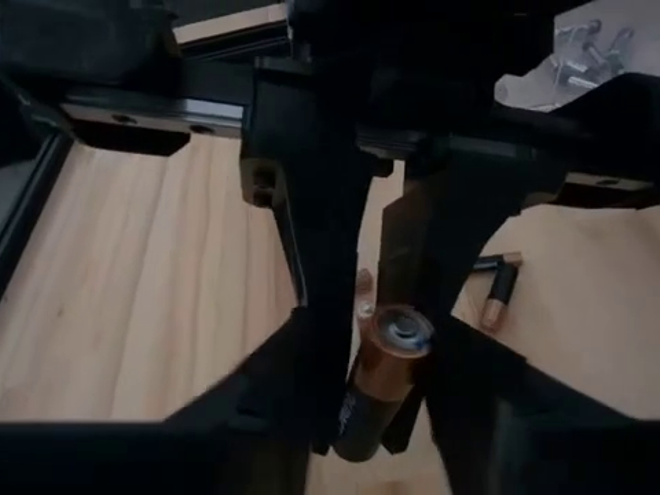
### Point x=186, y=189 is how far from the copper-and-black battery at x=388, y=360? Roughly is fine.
It comes to 38 cm.

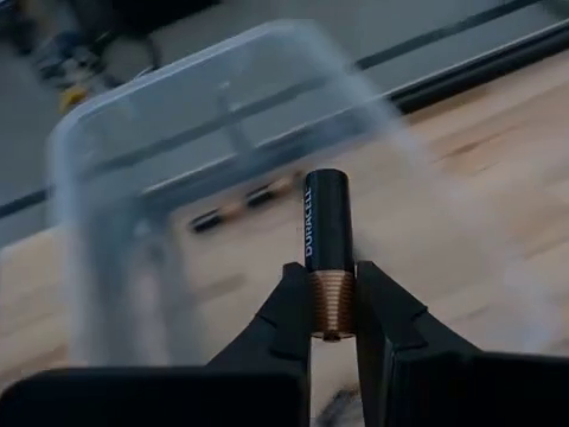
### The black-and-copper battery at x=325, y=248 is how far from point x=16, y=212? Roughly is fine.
It comes to 195 cm.

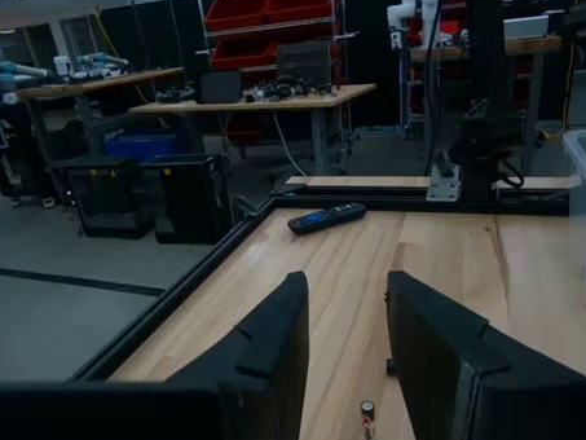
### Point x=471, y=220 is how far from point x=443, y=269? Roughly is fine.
It comes to 16 cm.

